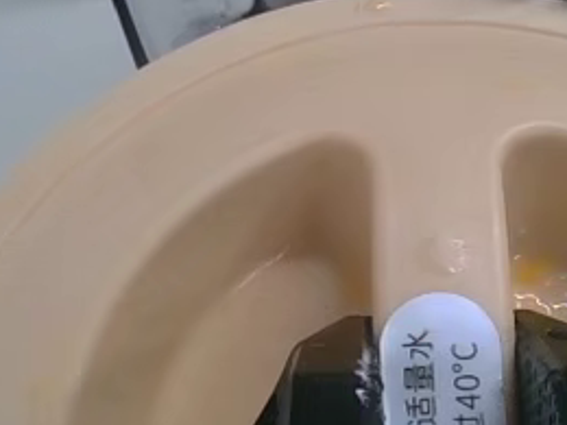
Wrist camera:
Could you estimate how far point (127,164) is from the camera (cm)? 11.3 centimetres
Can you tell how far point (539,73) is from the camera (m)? 0.115 metres
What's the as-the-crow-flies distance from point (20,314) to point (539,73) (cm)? 7.3 centimetres
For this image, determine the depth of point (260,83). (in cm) 11.9 centimetres
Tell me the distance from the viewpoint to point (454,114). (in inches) 4.4 inches
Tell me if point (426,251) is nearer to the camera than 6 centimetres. no
